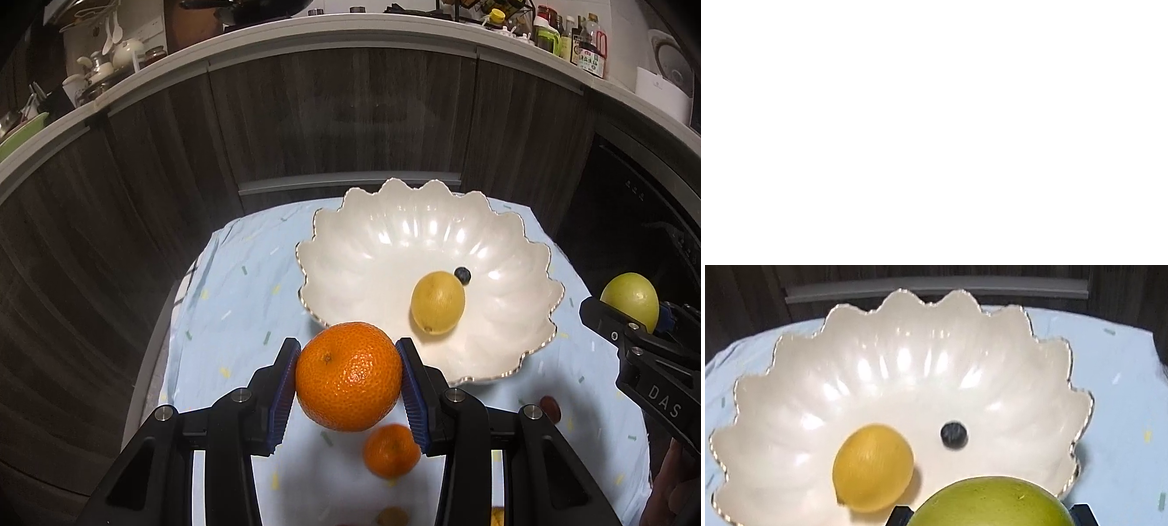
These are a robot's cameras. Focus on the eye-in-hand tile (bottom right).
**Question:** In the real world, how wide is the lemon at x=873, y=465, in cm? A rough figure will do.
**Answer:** It measures about 5 cm.

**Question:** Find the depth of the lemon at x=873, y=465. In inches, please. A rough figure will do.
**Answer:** Roughly 9 in from the viewpoint.

